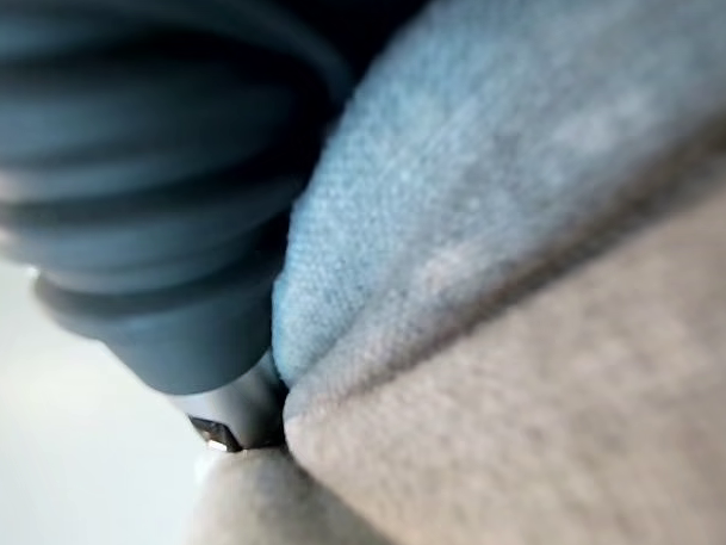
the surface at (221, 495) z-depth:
8 cm
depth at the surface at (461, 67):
5 cm
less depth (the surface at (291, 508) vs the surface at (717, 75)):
The surface at (717, 75)
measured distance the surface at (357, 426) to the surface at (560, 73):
6 cm
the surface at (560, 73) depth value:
6 cm
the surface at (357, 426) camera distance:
6 cm
